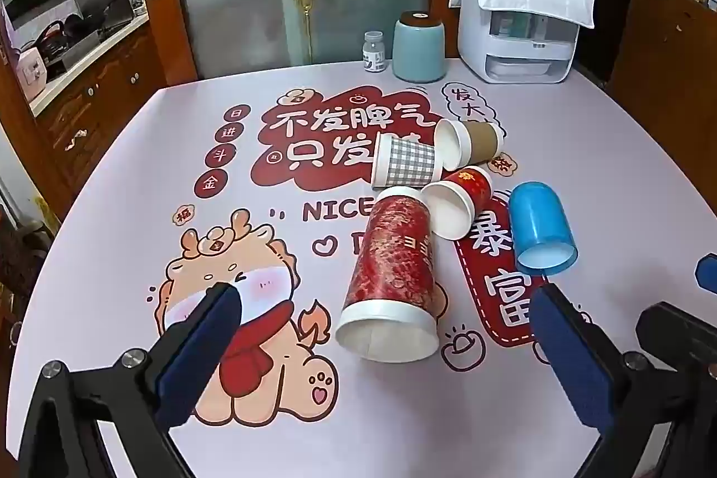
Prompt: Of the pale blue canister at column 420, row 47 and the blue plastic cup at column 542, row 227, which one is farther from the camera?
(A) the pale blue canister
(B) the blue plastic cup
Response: (A)

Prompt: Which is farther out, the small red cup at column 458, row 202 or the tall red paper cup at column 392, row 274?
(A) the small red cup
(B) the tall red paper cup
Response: (A)

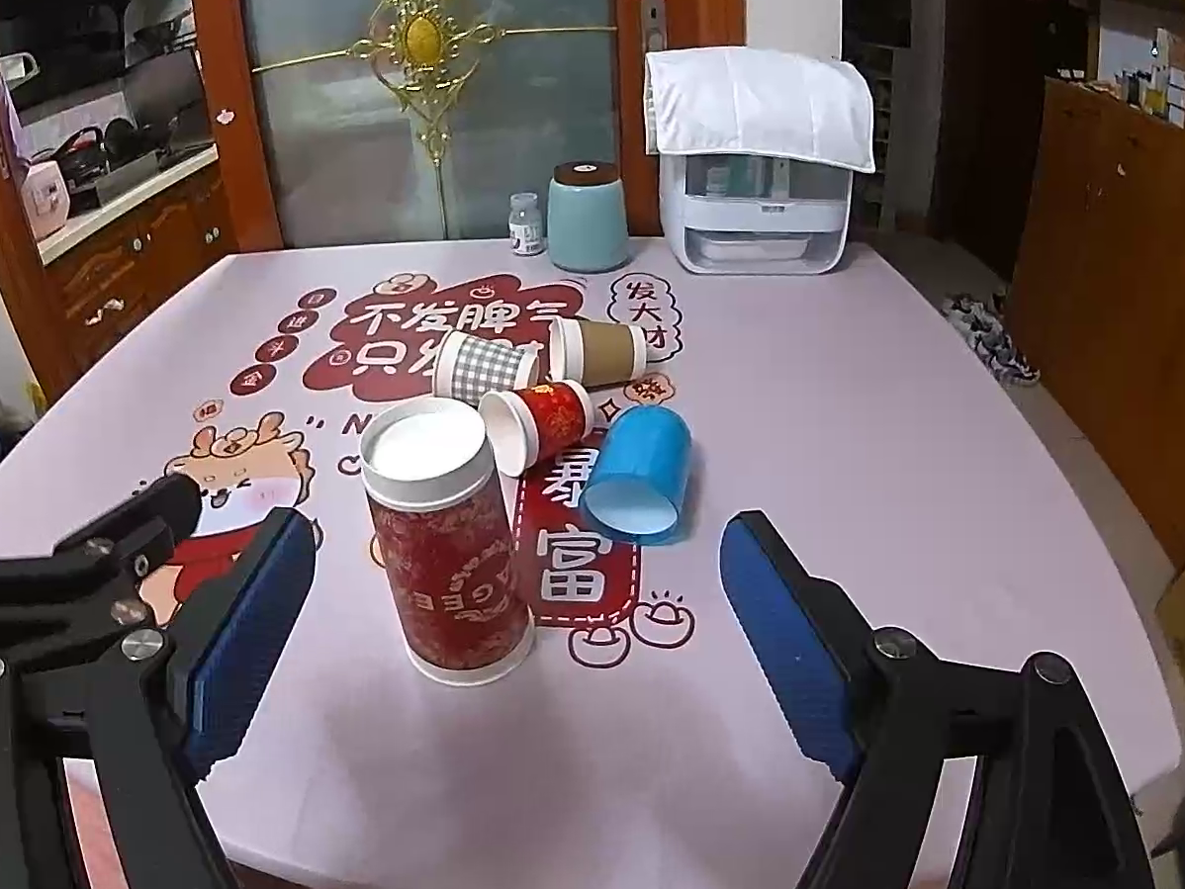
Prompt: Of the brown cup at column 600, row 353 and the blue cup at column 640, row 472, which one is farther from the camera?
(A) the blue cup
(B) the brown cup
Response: (B)

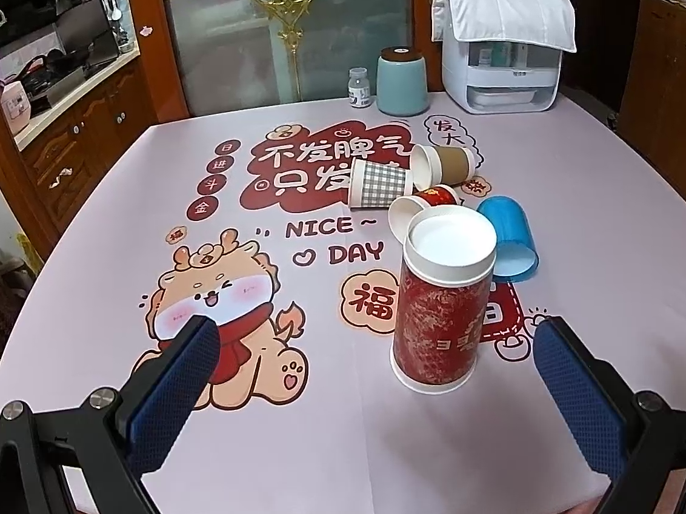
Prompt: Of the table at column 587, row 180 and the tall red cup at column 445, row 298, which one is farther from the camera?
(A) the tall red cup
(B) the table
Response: (B)

